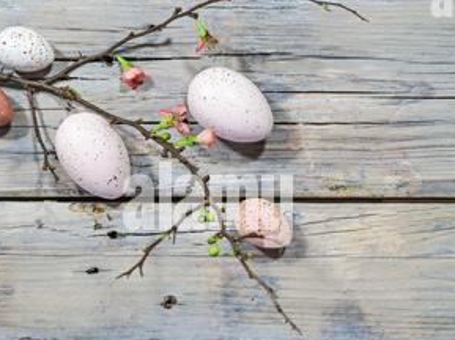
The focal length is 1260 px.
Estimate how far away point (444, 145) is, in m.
0.82
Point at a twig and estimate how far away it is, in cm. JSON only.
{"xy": [191, 13], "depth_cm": 80.9}
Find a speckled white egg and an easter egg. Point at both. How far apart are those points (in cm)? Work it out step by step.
Speckled white egg: at (93, 155), depth ≈ 77.9 cm
Easter egg: at (230, 106), depth ≈ 78.0 cm
Gap in the image plane ≈ 9.0 cm
Depth gap = 78.0 - 77.9 = 0.1 cm
Straight-line distance = sqrt(gap in the image plane^2 + depth gap^2) = sqrt(9.0^2 + 0.1^2) = 9.0 cm
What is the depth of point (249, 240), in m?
0.81
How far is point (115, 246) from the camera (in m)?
0.82
